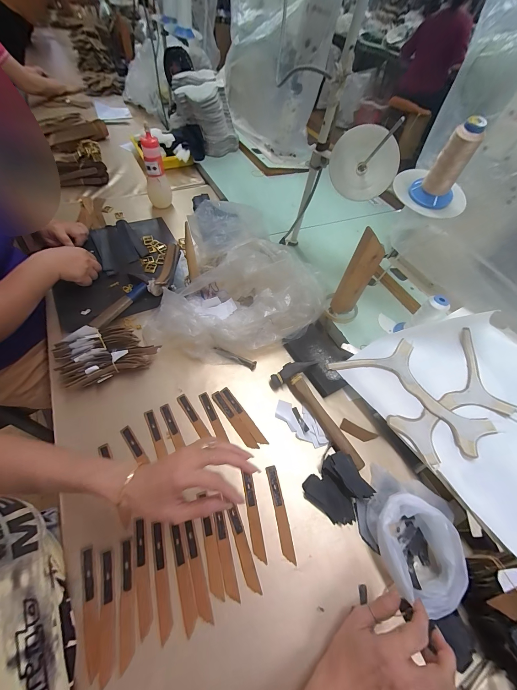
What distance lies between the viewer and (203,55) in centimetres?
124.6

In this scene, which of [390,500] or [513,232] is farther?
[513,232]

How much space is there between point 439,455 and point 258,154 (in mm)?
1056

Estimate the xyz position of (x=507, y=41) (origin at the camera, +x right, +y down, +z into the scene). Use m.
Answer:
(0.424, -0.517, 0.450)

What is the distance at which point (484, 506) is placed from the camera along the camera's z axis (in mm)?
386

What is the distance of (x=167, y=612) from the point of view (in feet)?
1.087

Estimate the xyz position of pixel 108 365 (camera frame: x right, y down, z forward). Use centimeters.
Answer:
(-27.0, 3.7, 47.7)

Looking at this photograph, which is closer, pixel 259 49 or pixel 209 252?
pixel 209 252

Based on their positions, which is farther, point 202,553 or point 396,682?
point 202,553

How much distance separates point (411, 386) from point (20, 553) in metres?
0.571

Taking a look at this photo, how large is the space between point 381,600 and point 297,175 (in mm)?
1111

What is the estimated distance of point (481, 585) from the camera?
0.334 metres

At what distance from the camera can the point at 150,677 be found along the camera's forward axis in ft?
0.982

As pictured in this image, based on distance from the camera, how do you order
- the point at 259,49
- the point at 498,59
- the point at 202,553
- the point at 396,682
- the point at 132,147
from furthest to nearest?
the point at 132,147, the point at 259,49, the point at 498,59, the point at 202,553, the point at 396,682

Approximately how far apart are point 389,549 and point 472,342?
0.414m

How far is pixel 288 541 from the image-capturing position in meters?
0.385

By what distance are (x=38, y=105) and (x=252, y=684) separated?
180.2 cm

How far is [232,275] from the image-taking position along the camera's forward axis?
0.563 meters

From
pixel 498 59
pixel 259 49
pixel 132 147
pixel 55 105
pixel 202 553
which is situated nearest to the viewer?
pixel 202 553

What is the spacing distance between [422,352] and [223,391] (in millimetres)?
405

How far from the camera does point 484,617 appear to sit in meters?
0.333

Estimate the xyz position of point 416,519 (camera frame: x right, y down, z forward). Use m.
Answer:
(0.242, 0.268, 0.406)

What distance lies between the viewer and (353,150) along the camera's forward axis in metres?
0.485
